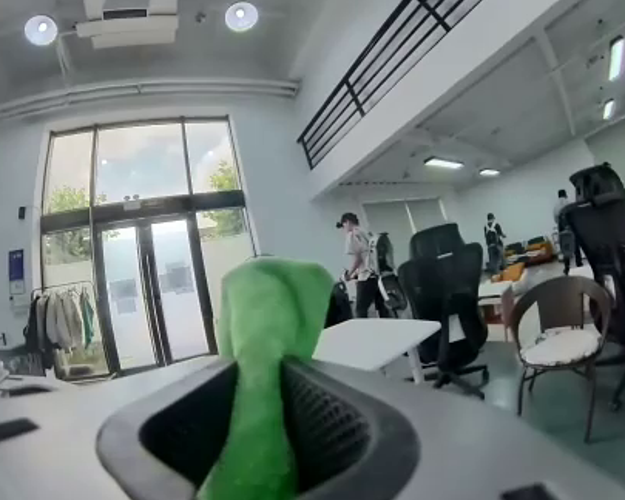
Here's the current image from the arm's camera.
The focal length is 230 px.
(1) Less than 2.5 m from the camera: is that where point <185, 164> is? Answer in JSON.
Solution: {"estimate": false}
(2) Let me check the distance from point <185, 164> to point <119, 252>. Give it in meters. Answer in JSON.
Solution: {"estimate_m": 1.94}
(3) What's the distance to point <351, 48> from the camera position (meters)? Answer in JSON.
Solution: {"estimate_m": 2.89}
(4) If you measured straight from point <351, 48> to point <332, 312> with a ruler, what would you get (meters)? Answer in JSON.
Solution: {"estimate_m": 3.92}
(5) How far into the scene is point <119, 252>, counting from the camera (meters)? Answer in JSON.
Solution: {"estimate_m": 2.80}
(6) what is distance of point <176, 114> to the camera
Give it in meters. Answer in JSON.
Solution: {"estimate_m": 3.60}
(7) Length of the straight line joining point <199, 175> and point <176, 114> (meters)? Answer in JSON.
Solution: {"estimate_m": 1.43}
(8) i need the depth for point <332, 312>
Give it in meters. Answer in JSON.
Solution: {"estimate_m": 3.31}
